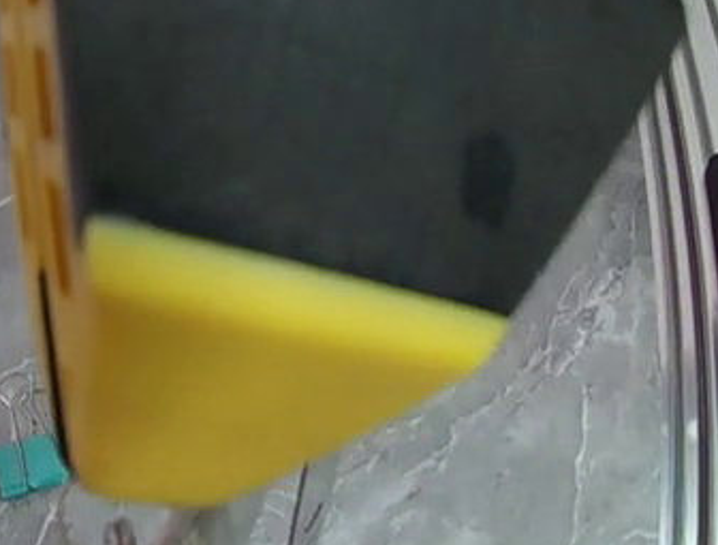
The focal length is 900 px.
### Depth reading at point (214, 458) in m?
0.076

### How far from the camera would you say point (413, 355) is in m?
0.068

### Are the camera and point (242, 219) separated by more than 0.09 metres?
No.

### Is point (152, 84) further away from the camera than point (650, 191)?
No.

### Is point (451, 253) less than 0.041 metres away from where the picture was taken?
No.

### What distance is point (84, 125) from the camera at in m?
0.052

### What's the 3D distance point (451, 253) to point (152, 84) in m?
0.026

